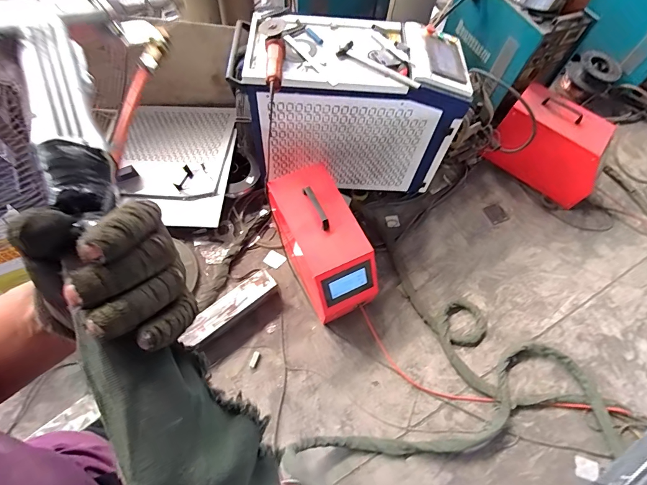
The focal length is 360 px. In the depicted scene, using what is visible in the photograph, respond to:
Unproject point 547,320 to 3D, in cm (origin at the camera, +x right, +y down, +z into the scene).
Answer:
(102.0, 35.8, 163.4)

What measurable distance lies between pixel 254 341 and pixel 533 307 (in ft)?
4.19

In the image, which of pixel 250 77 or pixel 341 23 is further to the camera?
pixel 341 23

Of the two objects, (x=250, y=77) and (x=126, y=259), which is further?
(x=250, y=77)

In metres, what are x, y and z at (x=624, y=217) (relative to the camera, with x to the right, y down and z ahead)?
(1.618, -0.135, 1.925)

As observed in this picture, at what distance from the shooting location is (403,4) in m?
1.77

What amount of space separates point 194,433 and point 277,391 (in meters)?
1.30

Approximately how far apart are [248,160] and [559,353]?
1.69 m

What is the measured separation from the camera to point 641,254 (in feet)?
5.94

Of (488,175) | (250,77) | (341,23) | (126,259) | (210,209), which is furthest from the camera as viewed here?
(488,175)

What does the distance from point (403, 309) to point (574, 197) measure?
107.9 centimetres

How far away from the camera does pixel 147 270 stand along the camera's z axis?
23.0 centimetres

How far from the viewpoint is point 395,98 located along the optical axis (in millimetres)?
1324

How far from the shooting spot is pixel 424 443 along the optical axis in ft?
4.52

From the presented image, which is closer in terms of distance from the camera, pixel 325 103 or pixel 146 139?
pixel 325 103

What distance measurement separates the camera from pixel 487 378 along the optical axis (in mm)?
1505

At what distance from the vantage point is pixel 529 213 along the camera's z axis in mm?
1887

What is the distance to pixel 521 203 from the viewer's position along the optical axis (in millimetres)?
1912

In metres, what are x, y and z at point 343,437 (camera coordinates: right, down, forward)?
(0.076, 0.738, 1.355)

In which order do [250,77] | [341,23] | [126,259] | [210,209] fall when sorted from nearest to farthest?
[126,259]
[250,77]
[341,23]
[210,209]

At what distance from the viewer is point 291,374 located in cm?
147.5

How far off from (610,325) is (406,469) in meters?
1.15

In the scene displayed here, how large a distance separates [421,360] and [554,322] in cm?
65.6
